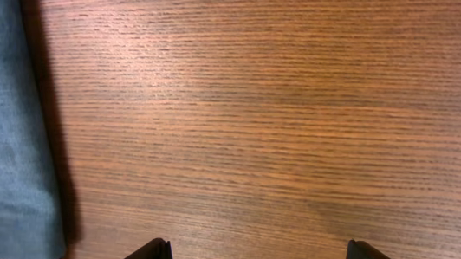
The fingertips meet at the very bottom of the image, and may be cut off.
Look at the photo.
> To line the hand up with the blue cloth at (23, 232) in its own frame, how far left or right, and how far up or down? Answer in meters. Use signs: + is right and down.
(-0.169, 0.065)
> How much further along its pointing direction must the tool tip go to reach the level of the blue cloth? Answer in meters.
0.084
